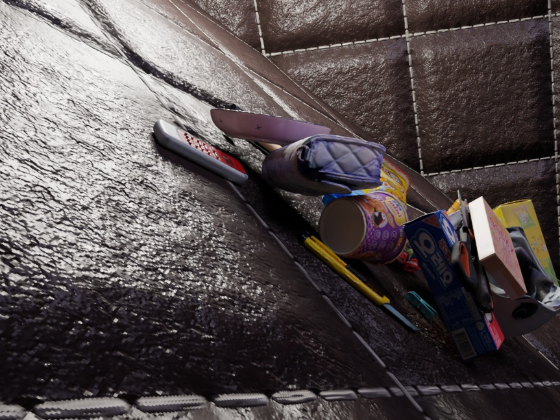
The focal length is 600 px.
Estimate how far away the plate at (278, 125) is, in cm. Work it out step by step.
Opposite edges: (210, 114), (330, 133)
Actual size ≈ 19.3 cm
Apparent size = sqrt((330 - 210)^2 + (133 - 114)^2) = 121 px
Distance from the camera = focal length * actual size / apparent size = 600 * 19.3 / 121 = 95.7 cm
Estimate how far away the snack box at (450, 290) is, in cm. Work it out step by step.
Opposite edges: (423, 215), (485, 354)
Actual size ≈ 21.3 cm
Apparent size = sqrt((485 - 423)^2 + (354 - 215)^2) = 152 px
Distance from the camera = focal length * actual size / apparent size = 600 * 21.3 / 152 = 84.1 cm
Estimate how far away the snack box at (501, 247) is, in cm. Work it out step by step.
Opposite edges: (480, 196), (511, 299)
Actual size ≈ 15.6 cm
Apparent size = sqrt((511 - 480)^2 + (299 - 196)^2) = 108 px
Distance from the camera = focal length * actual size / apparent size = 600 * 15.6 / 108 = 86.7 cm
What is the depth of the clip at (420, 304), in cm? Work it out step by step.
Opposite edges: (407, 292), (435, 319)
Actual size ≈ 5.8 cm
Apparent size = sqrt((435 - 407)^2 + (319 - 292)^2) = 39 px
Distance from the camera = focal length * actual size / apparent size = 600 * 5.8 / 39 = 89.2 cm
